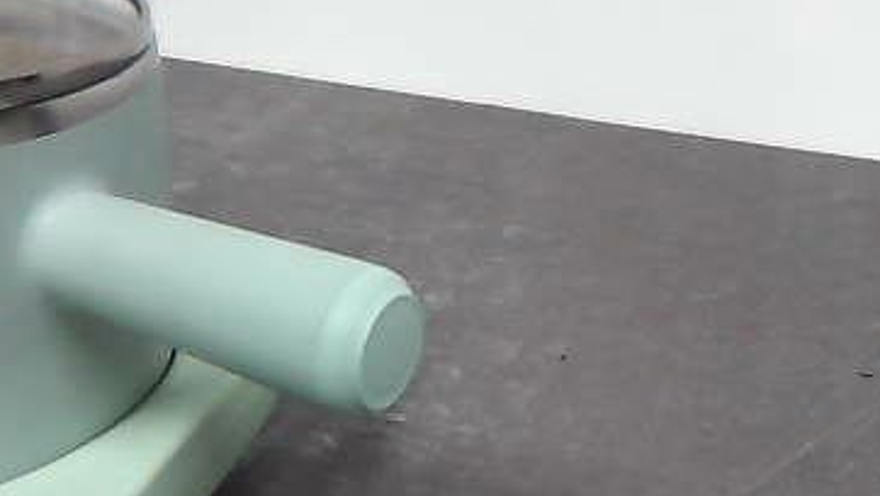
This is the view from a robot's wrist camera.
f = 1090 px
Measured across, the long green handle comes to 3 centimeters.
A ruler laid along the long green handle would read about 9 centimeters.
